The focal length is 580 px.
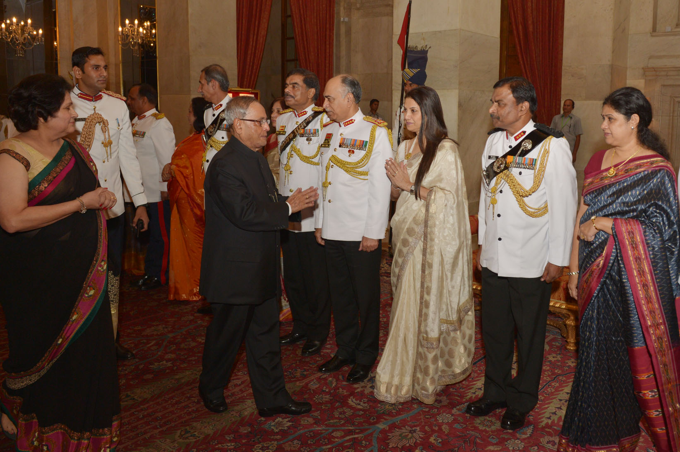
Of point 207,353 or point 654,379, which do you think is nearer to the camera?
point 654,379

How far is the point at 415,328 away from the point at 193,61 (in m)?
4.69

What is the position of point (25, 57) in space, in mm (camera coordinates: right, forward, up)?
(-4756, 8766, 2547)

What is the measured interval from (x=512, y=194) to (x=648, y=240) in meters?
0.68

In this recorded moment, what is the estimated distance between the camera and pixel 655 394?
265 centimetres

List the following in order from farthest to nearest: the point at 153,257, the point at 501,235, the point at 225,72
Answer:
the point at 153,257 → the point at 225,72 → the point at 501,235

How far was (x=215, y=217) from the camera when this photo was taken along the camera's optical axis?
299 centimetres

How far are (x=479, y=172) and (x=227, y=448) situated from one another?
392cm

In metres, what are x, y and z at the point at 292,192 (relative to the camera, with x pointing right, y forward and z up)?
(-0.34, 4.24, 0.25)

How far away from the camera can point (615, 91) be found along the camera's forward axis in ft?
8.89

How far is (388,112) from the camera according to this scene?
1177cm

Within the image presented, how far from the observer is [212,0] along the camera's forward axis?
677 centimetres

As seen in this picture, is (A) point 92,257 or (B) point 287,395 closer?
(A) point 92,257

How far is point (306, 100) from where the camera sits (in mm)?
4293

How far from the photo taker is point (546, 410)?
3332 mm

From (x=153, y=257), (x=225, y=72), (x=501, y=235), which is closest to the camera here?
(x=501, y=235)

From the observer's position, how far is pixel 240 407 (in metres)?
3.35

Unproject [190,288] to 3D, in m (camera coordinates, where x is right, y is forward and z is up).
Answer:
(-1.38, 5.32, -0.57)

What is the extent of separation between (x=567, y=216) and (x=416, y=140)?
1004mm

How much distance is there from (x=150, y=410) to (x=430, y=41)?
4029mm

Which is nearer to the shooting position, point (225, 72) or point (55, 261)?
point (55, 261)

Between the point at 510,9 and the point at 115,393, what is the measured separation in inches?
293

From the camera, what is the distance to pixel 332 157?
3.69 m
